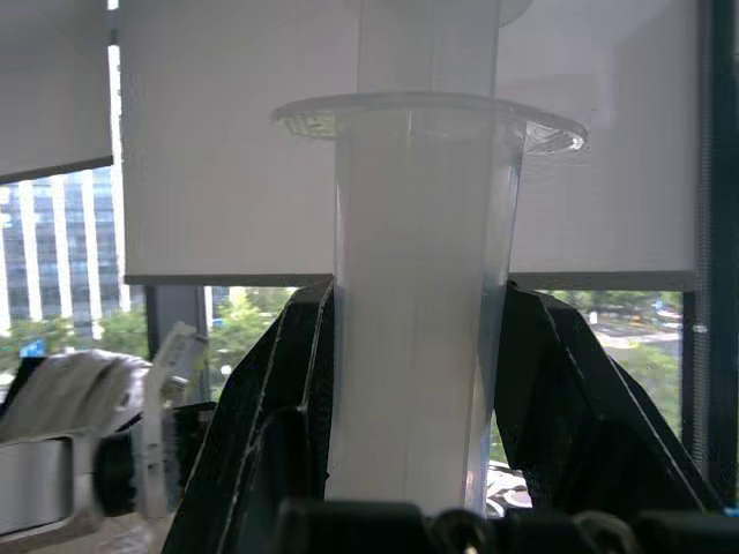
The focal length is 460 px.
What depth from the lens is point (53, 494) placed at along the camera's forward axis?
251 millimetres

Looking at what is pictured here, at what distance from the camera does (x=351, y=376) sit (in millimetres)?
90

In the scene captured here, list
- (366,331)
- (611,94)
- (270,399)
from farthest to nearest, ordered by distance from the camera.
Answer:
(611,94) → (366,331) → (270,399)

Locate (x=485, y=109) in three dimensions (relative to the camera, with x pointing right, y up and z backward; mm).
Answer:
(21, 28, -76)

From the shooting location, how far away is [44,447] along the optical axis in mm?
261

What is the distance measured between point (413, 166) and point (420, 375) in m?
0.038

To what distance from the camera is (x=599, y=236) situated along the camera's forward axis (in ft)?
2.030

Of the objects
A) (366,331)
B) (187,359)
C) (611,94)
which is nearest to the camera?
(366,331)

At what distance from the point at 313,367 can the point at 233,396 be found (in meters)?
0.012

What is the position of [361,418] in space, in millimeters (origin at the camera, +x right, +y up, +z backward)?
(0, -28, -91)

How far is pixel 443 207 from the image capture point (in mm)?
80

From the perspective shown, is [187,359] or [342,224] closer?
[342,224]

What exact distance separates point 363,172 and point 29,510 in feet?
0.921

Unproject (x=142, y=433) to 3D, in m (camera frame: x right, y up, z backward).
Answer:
(-0.116, -0.081, -0.241)

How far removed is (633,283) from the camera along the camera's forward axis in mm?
619

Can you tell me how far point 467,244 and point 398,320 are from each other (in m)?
0.018

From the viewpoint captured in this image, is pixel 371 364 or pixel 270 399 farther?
pixel 371 364

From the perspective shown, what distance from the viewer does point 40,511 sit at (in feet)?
0.808

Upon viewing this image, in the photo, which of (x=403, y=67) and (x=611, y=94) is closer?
(x=403, y=67)

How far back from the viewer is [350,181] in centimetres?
8.6

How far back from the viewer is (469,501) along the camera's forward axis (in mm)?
94

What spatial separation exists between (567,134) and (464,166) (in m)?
0.022

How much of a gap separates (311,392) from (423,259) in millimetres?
32
